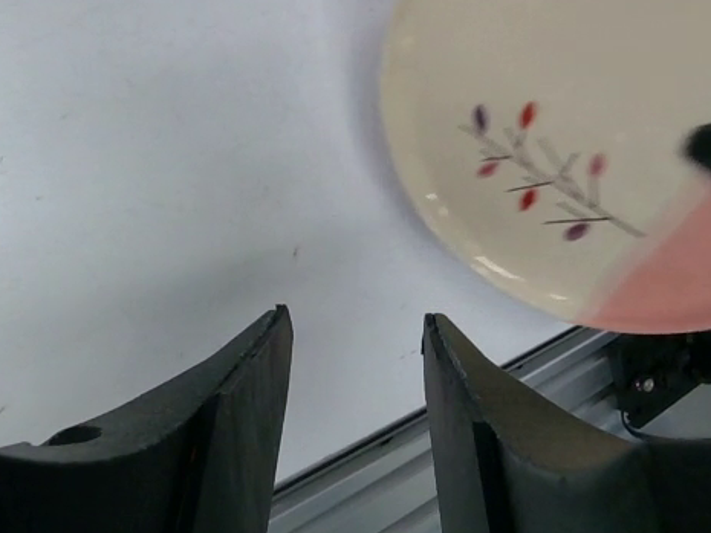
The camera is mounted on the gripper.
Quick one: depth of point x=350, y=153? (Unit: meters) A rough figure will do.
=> 0.32 m
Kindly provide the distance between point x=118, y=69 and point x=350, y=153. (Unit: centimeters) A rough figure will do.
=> 12 cm
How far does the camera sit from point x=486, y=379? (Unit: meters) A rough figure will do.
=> 0.10 m
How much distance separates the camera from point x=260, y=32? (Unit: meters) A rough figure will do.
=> 0.29 m
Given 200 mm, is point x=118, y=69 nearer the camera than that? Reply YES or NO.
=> NO
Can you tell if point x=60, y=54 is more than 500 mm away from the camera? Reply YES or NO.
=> NO
